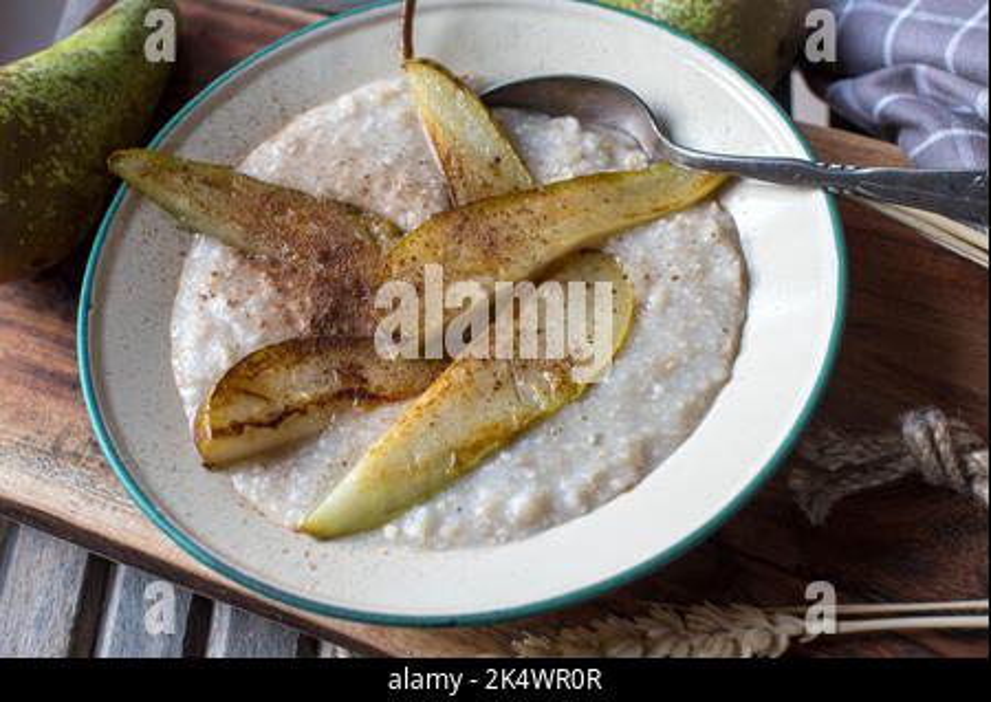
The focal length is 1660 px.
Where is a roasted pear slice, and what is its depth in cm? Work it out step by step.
Position in the image: (465, 421)
Endpoints: (316, 535), (628, 284)
Size in the image = √((628 − 316)² + (535 − 284)²) = 400 px
Real size ≈ 11.4 cm
Distance from the camera = focal length × real size ÷ size in the image = 1660 × 11.4 ÷ 400 = 47.3 cm
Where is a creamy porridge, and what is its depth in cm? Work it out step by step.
Position in the image: (556, 447)
Endpoints: (186, 276), (727, 373)
Size in the image = √((727 − 186)² + (373 − 276)²) = 550 px
Real size ≈ 16.2 cm
Distance from the camera = focal length × real size ÷ size in the image = 1660 × 16.2 ÷ 550 = 48.9 cm
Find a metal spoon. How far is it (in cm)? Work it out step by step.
Position in the image: (782, 172)
Endpoints: (487, 93), (985, 212)
Size in the image = √((985 − 487)² + (212 − 93)²) = 512 px
Real size ≈ 15.3 cm
Distance from the camera = focal length × real size ÷ size in the image = 1660 × 15.3 ÷ 512 = 49.6 cm
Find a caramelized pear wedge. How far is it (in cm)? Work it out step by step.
Position in the image: (540, 225)
Endpoints: (386, 269), (721, 177)
Size in the image = √((721 − 386)² + (269 − 177)²) = 347 px
Real size ≈ 10.5 cm
Distance from the camera = focal length × real size ÷ size in the image = 1660 × 10.5 ÷ 347 = 50.2 cm
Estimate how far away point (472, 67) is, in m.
0.565
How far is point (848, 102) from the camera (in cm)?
58.6
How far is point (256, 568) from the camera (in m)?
0.463
